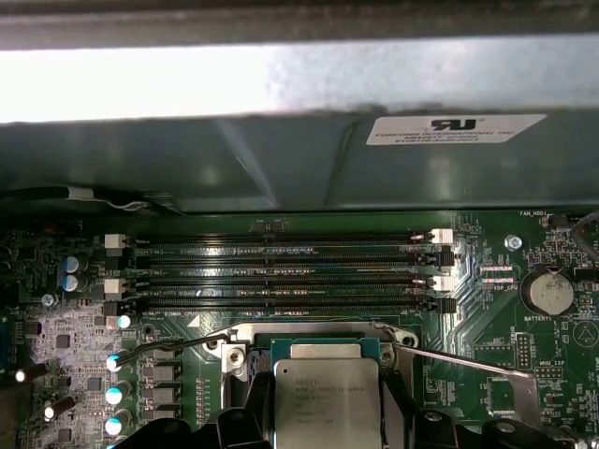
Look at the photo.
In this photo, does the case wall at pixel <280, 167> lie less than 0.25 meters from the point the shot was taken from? Yes.
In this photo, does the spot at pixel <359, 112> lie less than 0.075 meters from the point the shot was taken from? Yes.
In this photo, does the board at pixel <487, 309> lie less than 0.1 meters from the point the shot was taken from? No.
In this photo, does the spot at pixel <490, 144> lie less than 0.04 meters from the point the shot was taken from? No.
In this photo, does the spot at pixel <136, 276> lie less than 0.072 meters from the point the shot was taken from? No.
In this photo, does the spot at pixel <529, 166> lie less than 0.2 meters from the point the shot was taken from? Yes.
